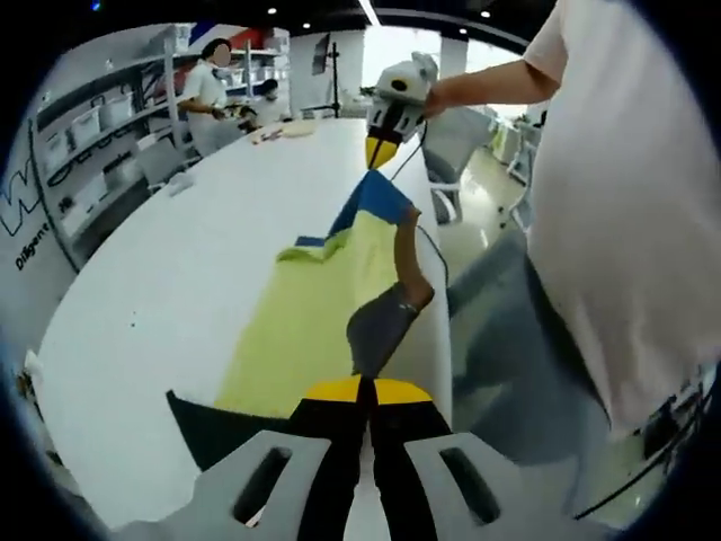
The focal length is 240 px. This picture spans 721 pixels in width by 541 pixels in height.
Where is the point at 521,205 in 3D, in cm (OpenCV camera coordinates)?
(99.1, -41.1, 125.6)

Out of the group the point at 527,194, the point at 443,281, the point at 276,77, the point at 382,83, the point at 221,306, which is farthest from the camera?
the point at 276,77

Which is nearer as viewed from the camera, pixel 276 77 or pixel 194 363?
pixel 194 363

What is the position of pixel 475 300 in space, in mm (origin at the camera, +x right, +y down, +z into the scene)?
(173, 47, 346)

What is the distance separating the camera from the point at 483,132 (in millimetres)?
822

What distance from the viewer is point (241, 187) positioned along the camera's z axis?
70.0 centimetres

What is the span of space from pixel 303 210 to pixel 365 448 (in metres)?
0.535

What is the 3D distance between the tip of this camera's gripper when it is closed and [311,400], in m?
0.046

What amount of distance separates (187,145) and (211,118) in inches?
41.99

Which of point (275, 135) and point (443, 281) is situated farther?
point (275, 135)

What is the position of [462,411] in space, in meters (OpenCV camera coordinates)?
(0.130, 0.189, 0.261)

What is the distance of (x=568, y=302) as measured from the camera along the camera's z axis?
0.592ft

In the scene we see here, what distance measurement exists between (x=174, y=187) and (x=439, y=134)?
124.1 centimetres

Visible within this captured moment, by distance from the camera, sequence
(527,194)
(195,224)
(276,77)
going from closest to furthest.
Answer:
(195,224)
(527,194)
(276,77)

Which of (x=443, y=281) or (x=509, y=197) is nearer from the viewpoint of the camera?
(x=443, y=281)

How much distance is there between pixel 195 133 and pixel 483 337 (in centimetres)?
175.9

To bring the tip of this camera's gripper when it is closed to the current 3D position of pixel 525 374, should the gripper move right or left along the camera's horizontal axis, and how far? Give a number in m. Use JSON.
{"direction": "right", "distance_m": 0.183}

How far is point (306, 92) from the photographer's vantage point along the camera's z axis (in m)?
3.958

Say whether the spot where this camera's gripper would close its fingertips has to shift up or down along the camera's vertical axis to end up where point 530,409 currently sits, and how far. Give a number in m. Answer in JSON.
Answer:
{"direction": "down", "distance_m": 0.097}

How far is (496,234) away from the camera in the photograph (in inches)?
76.66

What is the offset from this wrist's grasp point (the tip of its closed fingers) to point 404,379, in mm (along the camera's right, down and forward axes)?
(56, 96, 173)

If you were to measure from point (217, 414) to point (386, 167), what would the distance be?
0.855 meters

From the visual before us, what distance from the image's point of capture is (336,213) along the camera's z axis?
575mm

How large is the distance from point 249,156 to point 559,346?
126.0 cm

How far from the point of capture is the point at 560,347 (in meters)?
0.184

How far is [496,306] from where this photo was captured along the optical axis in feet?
0.984

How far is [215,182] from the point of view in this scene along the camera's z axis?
2.483 ft
